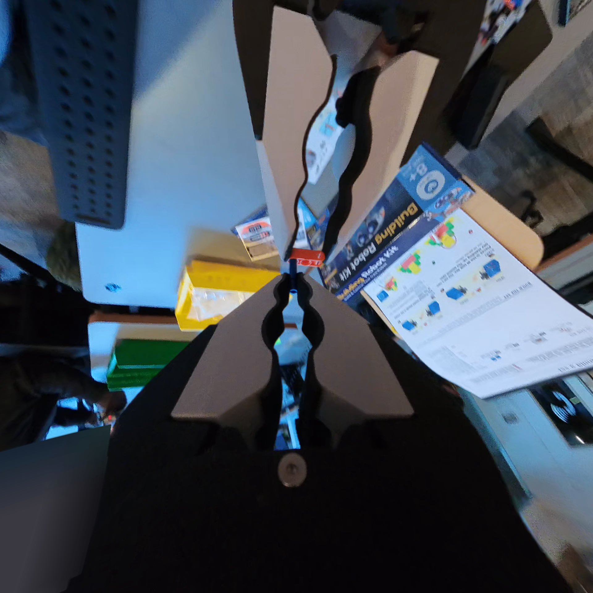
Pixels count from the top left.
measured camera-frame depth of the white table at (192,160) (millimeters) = 462
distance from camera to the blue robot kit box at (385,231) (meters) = 0.46
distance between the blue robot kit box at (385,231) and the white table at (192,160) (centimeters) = 38
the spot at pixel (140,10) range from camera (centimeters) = 31
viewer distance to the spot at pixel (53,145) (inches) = 15
